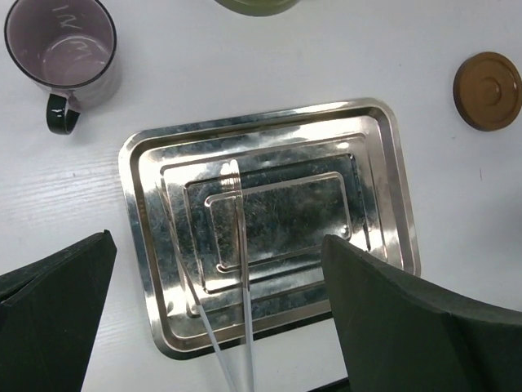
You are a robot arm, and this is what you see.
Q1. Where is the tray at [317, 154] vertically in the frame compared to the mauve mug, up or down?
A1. Down.

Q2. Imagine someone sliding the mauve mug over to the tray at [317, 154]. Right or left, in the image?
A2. Right.

